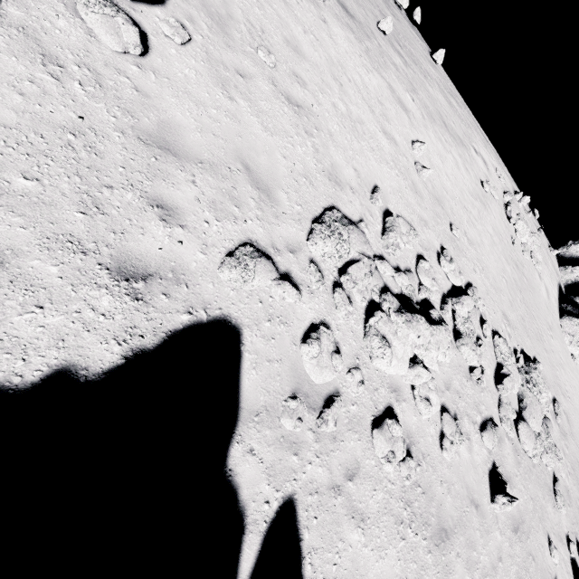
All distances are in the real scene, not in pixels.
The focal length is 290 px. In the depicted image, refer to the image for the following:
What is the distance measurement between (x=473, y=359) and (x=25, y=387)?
33.0ft

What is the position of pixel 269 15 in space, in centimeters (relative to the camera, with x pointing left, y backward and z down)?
(55, -783, -740)

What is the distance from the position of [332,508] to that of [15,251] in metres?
5.49

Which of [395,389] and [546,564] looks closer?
[395,389]

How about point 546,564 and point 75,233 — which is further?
point 546,564

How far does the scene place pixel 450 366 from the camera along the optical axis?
8.20 meters

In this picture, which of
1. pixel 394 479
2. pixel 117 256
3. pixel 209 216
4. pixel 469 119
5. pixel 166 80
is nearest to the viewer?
pixel 117 256

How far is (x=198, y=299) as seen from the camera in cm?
418

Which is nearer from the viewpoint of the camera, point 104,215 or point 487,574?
point 104,215

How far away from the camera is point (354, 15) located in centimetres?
1198

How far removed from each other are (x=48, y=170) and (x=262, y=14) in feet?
24.6

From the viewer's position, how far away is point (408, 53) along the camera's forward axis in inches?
577

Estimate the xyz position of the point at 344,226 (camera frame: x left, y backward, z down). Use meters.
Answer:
(-1.24, -6.54, -1.42)

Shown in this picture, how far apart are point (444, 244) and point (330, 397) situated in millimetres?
7917

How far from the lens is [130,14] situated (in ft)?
16.3

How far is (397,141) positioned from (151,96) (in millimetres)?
8801

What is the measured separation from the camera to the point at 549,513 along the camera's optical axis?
994 cm

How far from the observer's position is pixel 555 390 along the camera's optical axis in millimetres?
13953

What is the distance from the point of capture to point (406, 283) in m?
7.77

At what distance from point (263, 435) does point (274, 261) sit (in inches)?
113

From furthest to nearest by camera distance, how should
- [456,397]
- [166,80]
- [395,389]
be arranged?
[456,397] → [395,389] → [166,80]

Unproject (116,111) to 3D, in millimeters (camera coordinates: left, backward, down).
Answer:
(2539, -4242, -2605)

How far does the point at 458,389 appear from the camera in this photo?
8.16 meters
